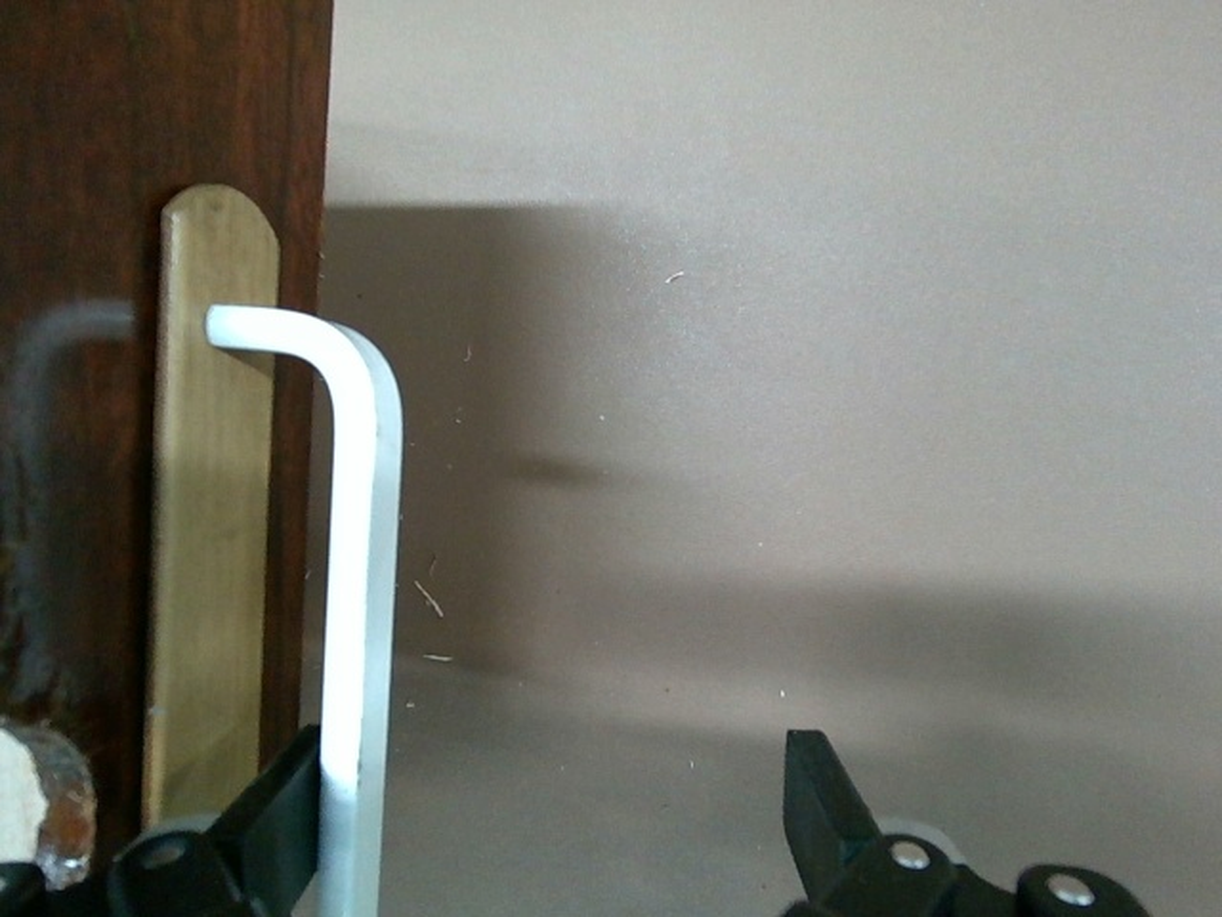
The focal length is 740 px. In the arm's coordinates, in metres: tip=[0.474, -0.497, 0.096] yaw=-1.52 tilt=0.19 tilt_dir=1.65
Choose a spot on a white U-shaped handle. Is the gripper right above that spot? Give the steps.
White U-shaped handle: pixel (367, 467)
Spot straight below the gripper: (645, 610)
Error right in the picture ≈ -0.023 m
Error up in the picture ≈ 0.066 m
Picture right, in the arm's axes = (cos(yaw), sin(yaw)) = (cos(-1.52), sin(-1.52)) = (0.051, -0.999)
Picture up, in the arm's axes = (-sin(yaw), cos(yaw)) = (0.999, 0.051)
Move = error right * picture right + error up * picture up = -0.023 * (0.051, -0.999) + 0.066 * (0.999, 0.051) = (0.065, 0.026) m
New position = tip + move = (0.474, -0.497) + (0.065, 0.026) = (0.539, -0.471) m
Distance to move = sqrt(0.065^2 + 0.026^2) = 0.070 m
Lined up (within 0.02 m)? 0.070 >= 0.02, so no
